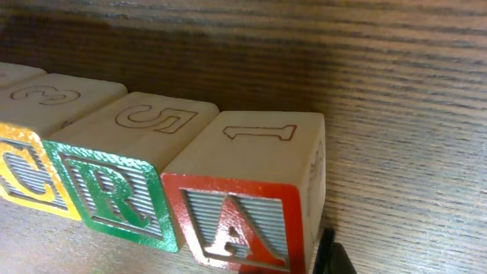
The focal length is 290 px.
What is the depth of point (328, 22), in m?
0.063
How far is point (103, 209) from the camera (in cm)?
7.2
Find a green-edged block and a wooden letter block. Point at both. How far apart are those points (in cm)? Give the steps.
Green-edged block: pixel (110, 181), depth ≈ 6.5 cm
Wooden letter block: pixel (47, 101), depth ≈ 7.5 cm
Offset across the image ≈ 3.0 cm
Depth offset = 7.5 - 6.5 = 1.0 cm
Distance = √(offset across the image² + depth offset²) = √(3.0² + 1.0²) = 3.2 cm
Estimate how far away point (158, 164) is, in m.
0.060
